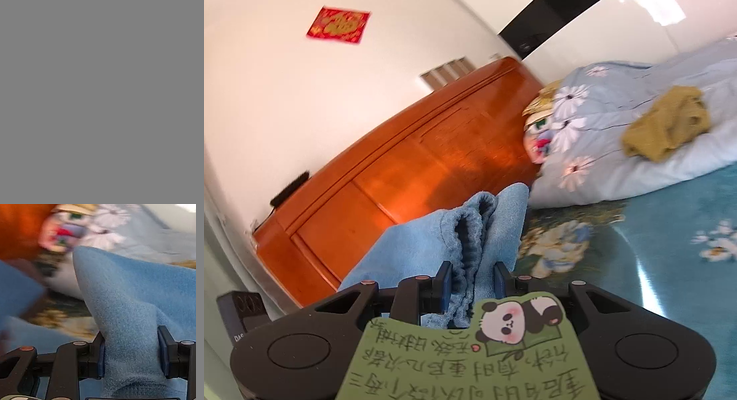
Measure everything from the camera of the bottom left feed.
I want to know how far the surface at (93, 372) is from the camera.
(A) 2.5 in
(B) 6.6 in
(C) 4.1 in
C
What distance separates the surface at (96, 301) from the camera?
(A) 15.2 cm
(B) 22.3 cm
A
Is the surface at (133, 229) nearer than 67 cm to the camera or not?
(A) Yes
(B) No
B
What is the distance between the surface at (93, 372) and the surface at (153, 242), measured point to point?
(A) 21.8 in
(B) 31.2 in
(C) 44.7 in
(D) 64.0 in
C
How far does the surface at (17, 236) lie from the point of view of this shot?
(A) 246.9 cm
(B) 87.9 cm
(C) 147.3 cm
B
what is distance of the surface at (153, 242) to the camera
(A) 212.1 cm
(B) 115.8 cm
B
